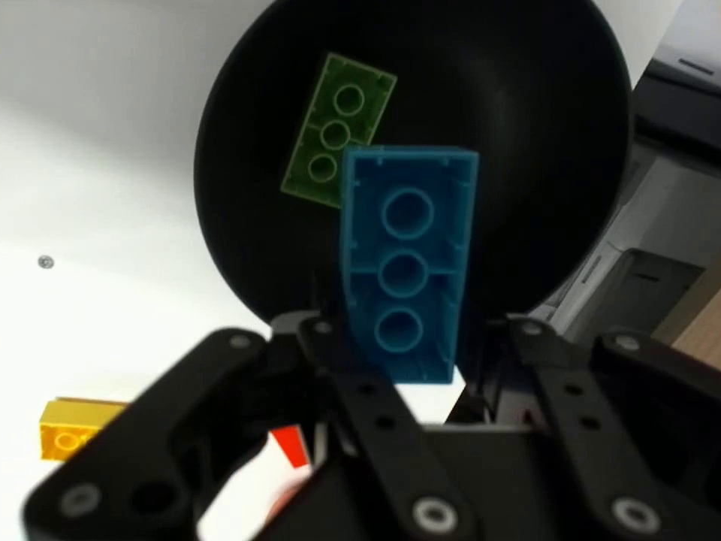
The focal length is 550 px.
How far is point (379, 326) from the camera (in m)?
0.154
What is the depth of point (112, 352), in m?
0.323
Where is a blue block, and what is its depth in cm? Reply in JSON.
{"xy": [401, 291], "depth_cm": 14.4}
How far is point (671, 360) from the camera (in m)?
0.113
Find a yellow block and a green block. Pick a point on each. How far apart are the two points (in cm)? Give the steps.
Yellow block: at (74, 419), depth ~ 32.0 cm
Green block: at (354, 87), depth ~ 23.0 cm
Gap in the image plane ~ 22.3 cm
Depth gap = 32.0 - 23.0 = 9.0 cm
Distance = sqrt(gap in the image plane**2 + depth gap**2) = sqrt(22.3**2 + 9.0**2) = 24.0 cm
